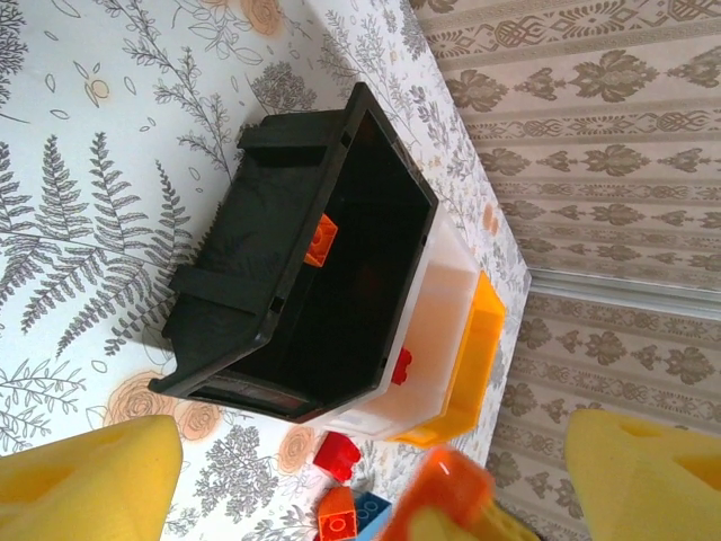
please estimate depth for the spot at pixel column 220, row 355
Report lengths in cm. 19.4 centimetres
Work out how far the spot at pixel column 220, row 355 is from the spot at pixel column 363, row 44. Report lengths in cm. 27.4 centimetres
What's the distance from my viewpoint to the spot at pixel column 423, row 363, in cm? 39.6 centimetres
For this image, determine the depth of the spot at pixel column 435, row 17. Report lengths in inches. 16.1 inches
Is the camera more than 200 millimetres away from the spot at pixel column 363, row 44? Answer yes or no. yes
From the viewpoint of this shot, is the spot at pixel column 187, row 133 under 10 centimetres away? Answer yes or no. no
